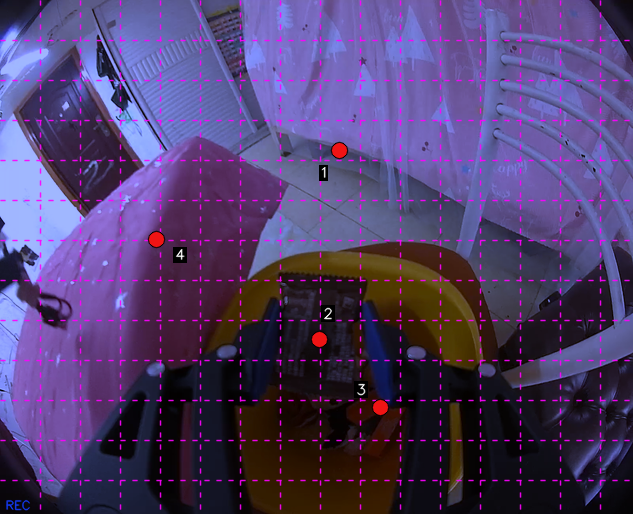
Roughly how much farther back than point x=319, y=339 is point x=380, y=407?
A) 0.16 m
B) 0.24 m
A
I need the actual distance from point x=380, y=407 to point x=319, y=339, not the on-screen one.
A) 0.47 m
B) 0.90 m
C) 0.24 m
C
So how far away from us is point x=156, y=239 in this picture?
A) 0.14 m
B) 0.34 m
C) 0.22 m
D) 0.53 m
A
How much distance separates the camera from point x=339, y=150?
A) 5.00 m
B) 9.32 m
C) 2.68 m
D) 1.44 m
D
